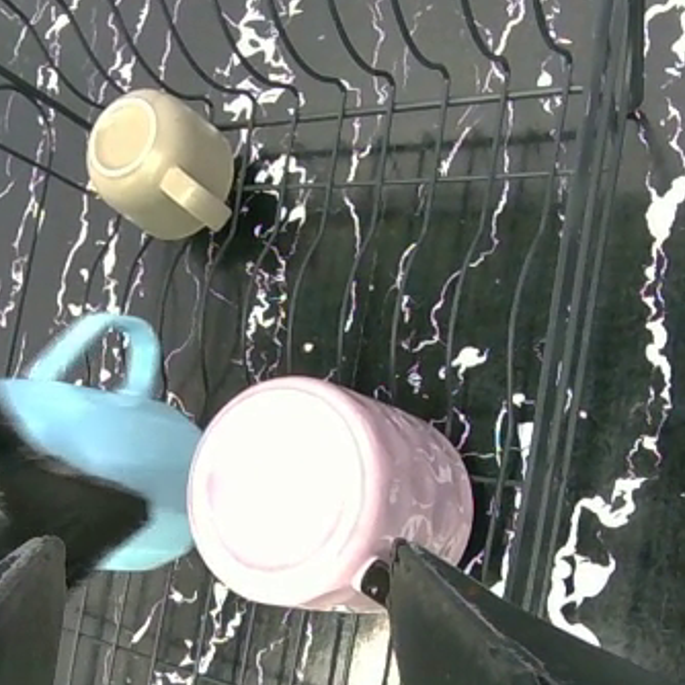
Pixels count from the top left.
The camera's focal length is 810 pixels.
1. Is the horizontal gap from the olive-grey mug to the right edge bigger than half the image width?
Yes
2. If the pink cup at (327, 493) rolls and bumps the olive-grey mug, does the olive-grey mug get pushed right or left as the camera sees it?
Left
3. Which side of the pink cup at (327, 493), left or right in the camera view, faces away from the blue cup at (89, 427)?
Right
